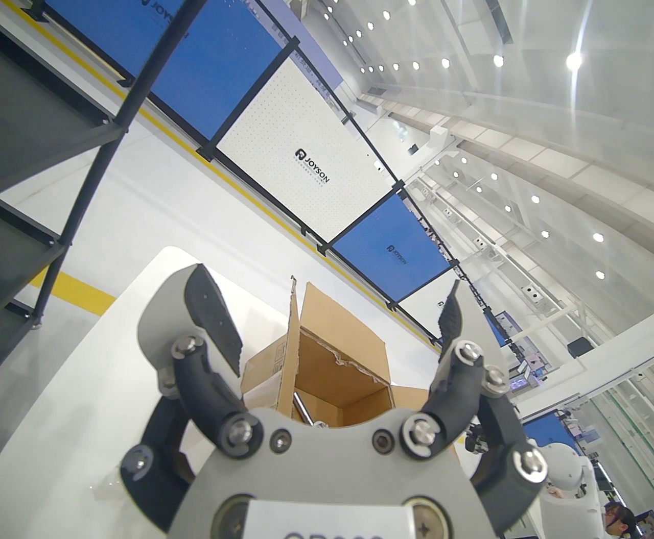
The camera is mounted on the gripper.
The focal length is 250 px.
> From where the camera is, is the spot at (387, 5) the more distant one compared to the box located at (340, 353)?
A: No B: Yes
B
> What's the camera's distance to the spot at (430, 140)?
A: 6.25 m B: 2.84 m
A
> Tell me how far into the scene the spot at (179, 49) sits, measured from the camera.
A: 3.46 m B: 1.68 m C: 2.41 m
B
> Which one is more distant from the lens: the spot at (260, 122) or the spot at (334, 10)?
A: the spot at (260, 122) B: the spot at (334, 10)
B
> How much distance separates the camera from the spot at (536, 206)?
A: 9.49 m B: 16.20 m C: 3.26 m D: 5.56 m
D
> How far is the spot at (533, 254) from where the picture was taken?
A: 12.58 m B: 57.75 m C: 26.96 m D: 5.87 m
D
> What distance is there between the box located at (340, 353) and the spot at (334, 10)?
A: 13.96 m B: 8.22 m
B
